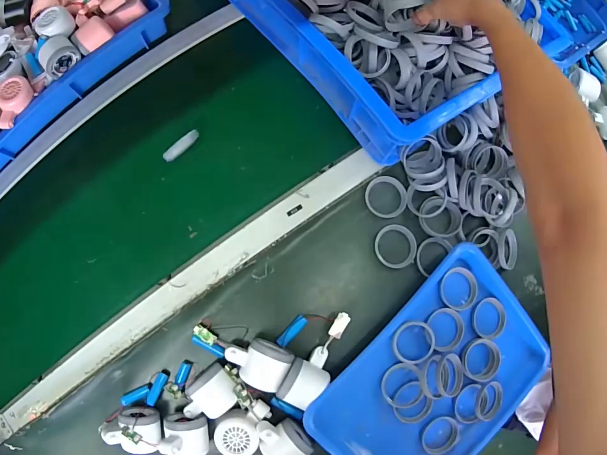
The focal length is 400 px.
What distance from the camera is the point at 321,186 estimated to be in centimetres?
55.3

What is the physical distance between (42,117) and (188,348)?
445mm

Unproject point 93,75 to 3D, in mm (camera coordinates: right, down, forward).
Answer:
(-330, -260, 540)

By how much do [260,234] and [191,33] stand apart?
365mm

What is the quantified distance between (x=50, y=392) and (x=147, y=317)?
8.49 inches

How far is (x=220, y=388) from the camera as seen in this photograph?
44.9 centimetres

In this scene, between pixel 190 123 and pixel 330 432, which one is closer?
pixel 330 432

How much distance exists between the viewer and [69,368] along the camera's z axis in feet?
1.607

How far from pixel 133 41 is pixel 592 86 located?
2.689 ft

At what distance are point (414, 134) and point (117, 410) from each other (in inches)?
21.38

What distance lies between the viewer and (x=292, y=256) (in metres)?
0.535

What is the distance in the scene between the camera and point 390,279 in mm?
538

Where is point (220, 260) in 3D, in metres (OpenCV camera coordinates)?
(-0.112, 0.044, 0.527)

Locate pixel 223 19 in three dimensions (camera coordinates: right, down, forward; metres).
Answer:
(-0.126, -0.358, 0.592)

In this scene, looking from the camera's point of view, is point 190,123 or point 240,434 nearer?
point 240,434

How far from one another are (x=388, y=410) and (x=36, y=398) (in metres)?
0.543

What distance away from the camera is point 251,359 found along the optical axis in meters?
0.463

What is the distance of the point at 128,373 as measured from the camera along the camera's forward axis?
19.18 inches

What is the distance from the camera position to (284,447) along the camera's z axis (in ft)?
1.432

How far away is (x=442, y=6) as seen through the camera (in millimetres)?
382
